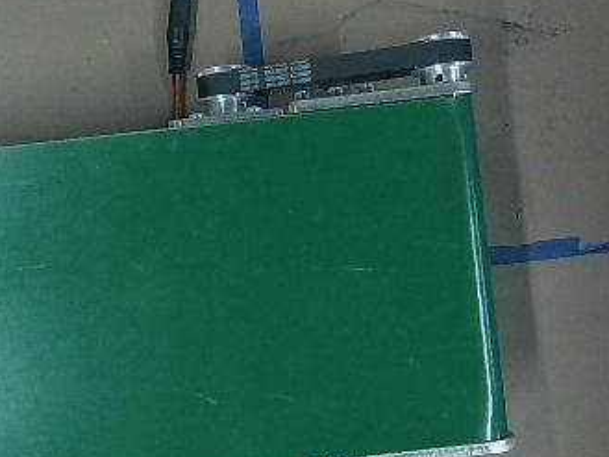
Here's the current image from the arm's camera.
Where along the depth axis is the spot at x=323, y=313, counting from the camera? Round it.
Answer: roughly 37 cm
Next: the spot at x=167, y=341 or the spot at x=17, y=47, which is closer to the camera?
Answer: the spot at x=167, y=341
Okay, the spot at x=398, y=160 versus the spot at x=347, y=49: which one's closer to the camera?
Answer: the spot at x=398, y=160
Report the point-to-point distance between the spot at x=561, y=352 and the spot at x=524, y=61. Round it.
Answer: roughly 15 cm
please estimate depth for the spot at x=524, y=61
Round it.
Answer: roughly 44 cm
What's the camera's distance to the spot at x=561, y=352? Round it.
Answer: roughly 44 cm
